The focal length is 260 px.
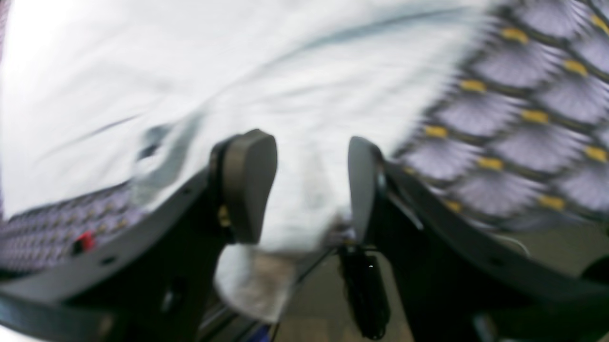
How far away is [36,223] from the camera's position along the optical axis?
408 mm

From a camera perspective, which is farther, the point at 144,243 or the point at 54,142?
the point at 54,142

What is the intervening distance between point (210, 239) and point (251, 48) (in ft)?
0.765

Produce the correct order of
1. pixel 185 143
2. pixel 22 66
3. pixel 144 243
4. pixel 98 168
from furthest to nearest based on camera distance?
pixel 22 66 → pixel 98 168 → pixel 185 143 → pixel 144 243

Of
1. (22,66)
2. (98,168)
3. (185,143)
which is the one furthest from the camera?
(22,66)

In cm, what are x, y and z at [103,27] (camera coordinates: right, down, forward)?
(-29.2, -20.8, 37.1)

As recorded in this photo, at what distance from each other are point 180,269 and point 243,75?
23.6 centimetres

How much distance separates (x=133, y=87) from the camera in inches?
13.58

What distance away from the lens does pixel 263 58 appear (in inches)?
10.13

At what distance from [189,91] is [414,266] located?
1.003 feet

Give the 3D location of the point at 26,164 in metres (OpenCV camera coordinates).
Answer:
(-0.524, -0.014, 0.482)

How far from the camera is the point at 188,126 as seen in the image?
29.9 cm

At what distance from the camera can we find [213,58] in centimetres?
28.6

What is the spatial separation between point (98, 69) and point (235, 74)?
0.843 feet

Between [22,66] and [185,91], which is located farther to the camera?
[22,66]

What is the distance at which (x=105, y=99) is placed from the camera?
371 millimetres

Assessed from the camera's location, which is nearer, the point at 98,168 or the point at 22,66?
the point at 98,168

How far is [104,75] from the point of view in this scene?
14.63 inches

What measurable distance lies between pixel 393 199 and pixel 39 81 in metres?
0.650

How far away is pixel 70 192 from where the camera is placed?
417mm

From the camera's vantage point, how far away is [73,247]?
35.7 centimetres

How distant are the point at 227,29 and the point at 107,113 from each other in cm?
23.2

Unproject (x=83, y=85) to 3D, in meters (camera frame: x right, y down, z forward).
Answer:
(-0.339, -0.132, 0.394)
